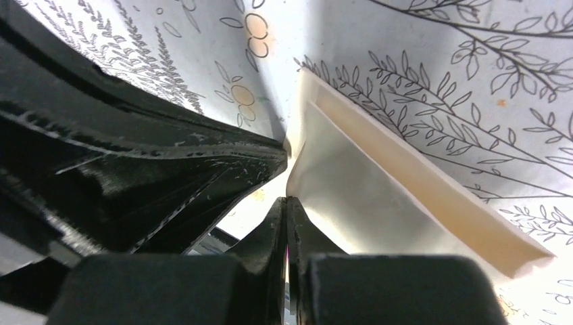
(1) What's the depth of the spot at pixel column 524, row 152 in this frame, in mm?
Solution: It's roughly 83 millimeters from the lens.
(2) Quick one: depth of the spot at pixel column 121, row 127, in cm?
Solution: Somewhere near 7.6 centimeters.
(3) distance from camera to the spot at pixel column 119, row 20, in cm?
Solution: I'd say 14.3 centimeters.
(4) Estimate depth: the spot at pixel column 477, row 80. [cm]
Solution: Around 7.6 centimeters.
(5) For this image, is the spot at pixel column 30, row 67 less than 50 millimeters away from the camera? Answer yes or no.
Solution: no
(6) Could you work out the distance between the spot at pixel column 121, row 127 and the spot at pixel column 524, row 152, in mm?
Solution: Roughly 112 millimeters.
